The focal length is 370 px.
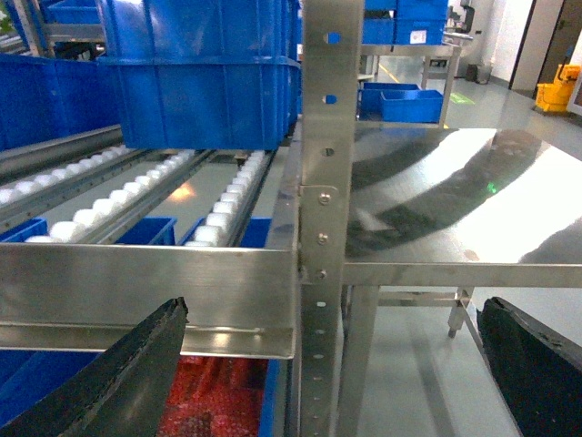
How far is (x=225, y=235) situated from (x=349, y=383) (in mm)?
383

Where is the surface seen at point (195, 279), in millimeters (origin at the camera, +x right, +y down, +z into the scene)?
(-72, 37, 263)

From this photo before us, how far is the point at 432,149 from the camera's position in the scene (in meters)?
0.840

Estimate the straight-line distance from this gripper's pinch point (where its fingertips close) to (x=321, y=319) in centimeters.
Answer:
37.0

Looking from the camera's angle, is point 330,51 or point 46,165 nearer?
point 330,51

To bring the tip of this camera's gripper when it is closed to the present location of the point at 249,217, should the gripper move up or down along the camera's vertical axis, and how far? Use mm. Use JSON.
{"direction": "up", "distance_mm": 36}

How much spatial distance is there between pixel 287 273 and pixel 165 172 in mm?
396

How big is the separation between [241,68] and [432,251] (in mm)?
446

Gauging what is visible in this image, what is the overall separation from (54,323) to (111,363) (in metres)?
0.271

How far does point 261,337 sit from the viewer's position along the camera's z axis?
289mm

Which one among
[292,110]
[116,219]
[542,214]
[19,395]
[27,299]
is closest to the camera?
[27,299]

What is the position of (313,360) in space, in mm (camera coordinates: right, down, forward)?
(23, 185, 507)

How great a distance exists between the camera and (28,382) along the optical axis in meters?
0.678

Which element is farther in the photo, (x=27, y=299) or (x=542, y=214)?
(x=542, y=214)

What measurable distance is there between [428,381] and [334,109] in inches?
45.44

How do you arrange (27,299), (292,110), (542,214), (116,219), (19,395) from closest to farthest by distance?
(27,299)
(116,219)
(542,214)
(19,395)
(292,110)

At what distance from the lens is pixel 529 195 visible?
628mm

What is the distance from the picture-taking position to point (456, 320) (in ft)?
4.316

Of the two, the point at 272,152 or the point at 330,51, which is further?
the point at 272,152

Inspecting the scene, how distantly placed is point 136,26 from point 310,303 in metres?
0.569

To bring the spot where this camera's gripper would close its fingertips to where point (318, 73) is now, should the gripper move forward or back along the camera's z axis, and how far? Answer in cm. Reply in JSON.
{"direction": "forward", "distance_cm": 20.1}

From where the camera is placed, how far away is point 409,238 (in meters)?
0.508

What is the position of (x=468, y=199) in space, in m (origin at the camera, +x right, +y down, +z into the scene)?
(0.290, -0.046, 0.614)

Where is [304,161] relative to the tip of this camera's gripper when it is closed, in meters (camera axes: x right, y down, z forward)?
(-0.002, -0.084, 0.239)

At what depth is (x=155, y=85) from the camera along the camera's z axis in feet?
2.187

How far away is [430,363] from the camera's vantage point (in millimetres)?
1266

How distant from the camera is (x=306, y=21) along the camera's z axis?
0.282 metres
